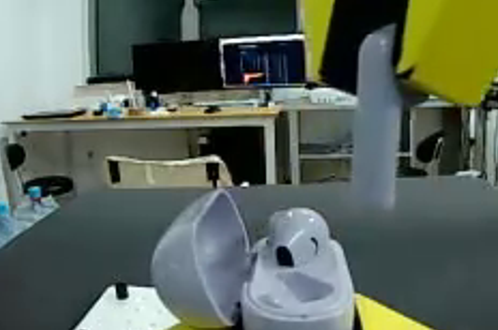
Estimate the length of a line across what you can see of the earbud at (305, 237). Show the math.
Actual size ≈ 1.4 cm
Endpoints: (269, 237), (329, 237)
Size in the image = 329 − 269 = 60 px
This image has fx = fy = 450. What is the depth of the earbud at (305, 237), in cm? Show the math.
Depth = focal length × actual size / size in the image = 450 × 1.4 / 60 = 10.5 cm
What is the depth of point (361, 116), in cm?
7.3
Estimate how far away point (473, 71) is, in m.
0.066
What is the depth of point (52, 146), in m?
2.625
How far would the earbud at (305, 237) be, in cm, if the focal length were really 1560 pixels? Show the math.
Depth = focal length × actual size / size in the image = 1560 × 1.4 / 60 = 36.4 cm
